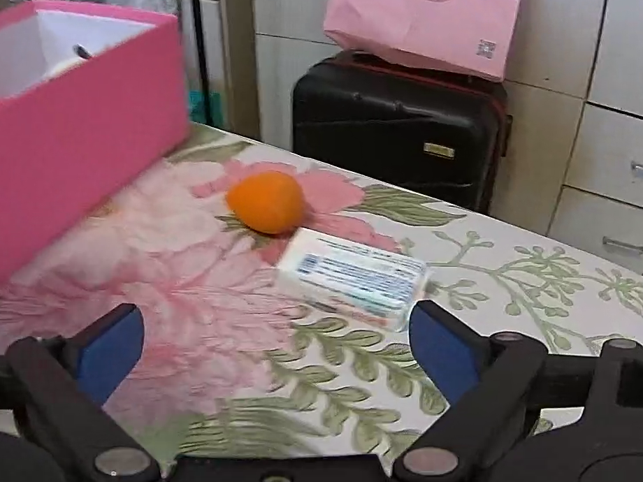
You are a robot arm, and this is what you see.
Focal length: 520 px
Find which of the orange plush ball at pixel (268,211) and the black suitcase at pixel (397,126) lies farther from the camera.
black suitcase
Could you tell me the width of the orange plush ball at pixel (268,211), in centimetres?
4.7
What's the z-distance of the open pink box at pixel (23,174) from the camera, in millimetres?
299
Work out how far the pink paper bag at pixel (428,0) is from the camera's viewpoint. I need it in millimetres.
760
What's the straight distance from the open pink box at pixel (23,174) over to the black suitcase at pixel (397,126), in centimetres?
62.0
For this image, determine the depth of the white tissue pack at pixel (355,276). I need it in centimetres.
27.8
